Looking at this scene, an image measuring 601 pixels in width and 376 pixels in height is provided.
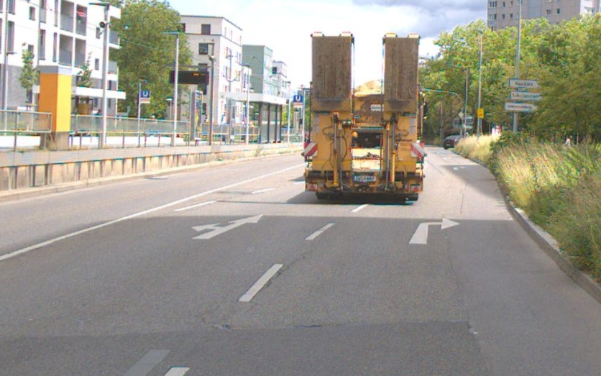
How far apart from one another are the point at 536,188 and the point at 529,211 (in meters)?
1.44

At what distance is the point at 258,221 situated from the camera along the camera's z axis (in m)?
19.9

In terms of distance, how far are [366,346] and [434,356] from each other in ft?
1.97

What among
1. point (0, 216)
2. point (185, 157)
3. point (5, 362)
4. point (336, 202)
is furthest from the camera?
point (185, 157)

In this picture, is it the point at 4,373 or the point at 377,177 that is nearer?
the point at 4,373

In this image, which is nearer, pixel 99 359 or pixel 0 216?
pixel 99 359

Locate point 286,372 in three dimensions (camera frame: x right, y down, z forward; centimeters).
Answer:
(-8, 112, 752)

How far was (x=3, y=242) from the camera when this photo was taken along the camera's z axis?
16.1 m

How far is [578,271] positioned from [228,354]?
218 inches

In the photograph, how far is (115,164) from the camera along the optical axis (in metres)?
34.3

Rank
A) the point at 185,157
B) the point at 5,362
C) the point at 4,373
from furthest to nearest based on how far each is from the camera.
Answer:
the point at 185,157 → the point at 5,362 → the point at 4,373

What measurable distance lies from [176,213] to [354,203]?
532 centimetres

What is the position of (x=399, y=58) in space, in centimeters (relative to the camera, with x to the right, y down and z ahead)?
(206, -257, 2404)

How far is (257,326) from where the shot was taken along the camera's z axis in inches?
369

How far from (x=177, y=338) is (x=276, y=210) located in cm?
1424

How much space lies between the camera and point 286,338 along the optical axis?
879cm

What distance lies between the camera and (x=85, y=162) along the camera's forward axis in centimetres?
3138

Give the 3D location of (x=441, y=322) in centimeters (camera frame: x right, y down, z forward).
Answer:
(118, 107, 970)

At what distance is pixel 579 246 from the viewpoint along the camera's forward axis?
1206cm

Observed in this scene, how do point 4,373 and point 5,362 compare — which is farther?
point 5,362

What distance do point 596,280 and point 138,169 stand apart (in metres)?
26.9

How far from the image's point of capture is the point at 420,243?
16.3m

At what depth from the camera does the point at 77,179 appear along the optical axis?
3070 cm
